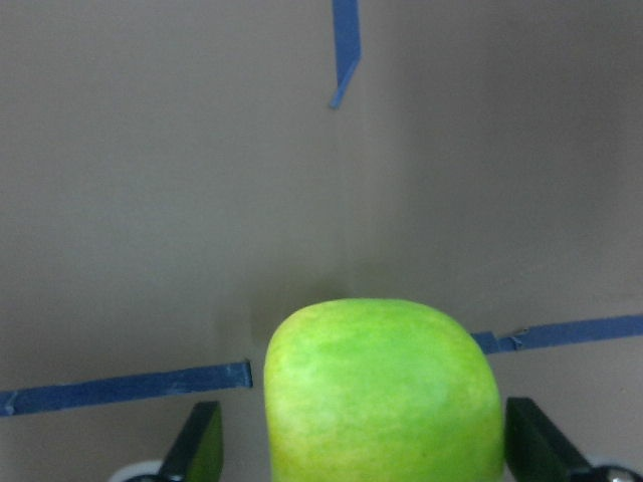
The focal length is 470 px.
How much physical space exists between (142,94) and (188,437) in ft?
0.381

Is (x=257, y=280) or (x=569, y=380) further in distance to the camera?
(x=569, y=380)

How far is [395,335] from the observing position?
144mm

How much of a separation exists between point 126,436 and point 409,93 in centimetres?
17.3

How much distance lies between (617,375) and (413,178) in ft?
0.424

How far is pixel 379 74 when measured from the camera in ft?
0.570

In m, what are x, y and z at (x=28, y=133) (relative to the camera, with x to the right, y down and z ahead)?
(-0.106, -0.038, 0.165)

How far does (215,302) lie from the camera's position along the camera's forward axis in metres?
0.182

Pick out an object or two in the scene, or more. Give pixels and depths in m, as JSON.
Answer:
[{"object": "apple", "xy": [382, 393], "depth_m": 0.133}]

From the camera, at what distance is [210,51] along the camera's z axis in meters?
0.167

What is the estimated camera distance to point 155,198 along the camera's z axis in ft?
0.568

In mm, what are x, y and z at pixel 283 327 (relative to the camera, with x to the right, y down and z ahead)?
(-16, 29, 159)

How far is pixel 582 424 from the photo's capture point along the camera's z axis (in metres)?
0.209

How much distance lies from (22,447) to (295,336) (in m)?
0.125

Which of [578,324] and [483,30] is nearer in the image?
[483,30]

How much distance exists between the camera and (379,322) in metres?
0.148

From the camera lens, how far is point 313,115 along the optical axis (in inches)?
6.84

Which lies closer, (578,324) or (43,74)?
(43,74)
